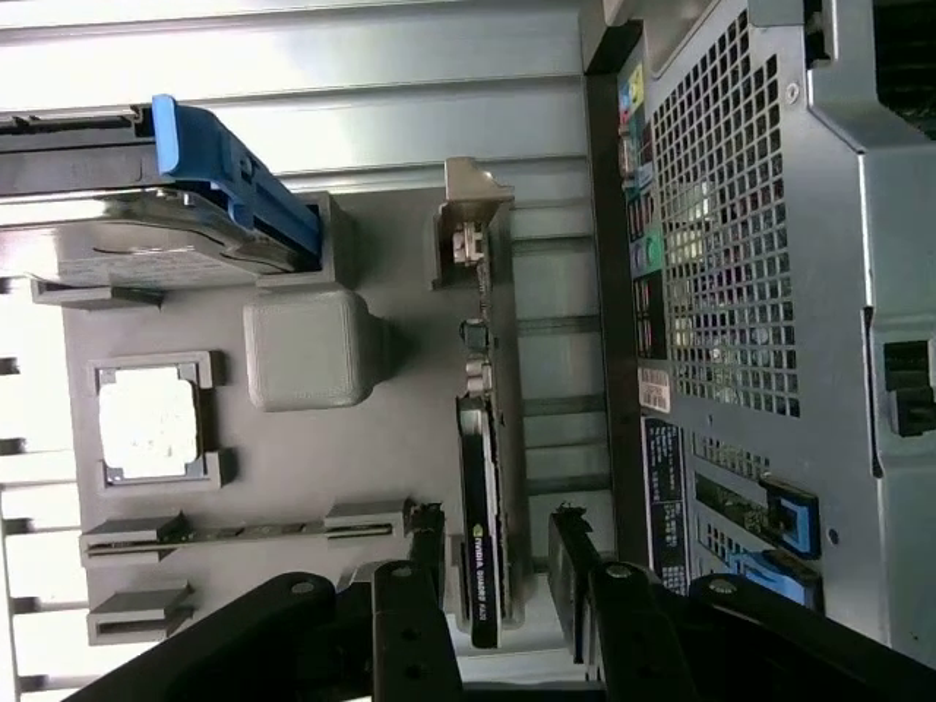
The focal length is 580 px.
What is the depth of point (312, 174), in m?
0.28
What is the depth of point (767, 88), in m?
0.15
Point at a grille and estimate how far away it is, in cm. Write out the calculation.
Pixel: (717, 127)
Edges: (711, 48), (735, 402)
Size in pixels = √((735 − 711)² + (402 − 48)²) = 355 px
Real size ≈ 11.1 cm
Distance = focal length × real size / size in pixels = 580 × 11.1 / 355 = 18.1 cm
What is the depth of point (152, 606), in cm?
26.0
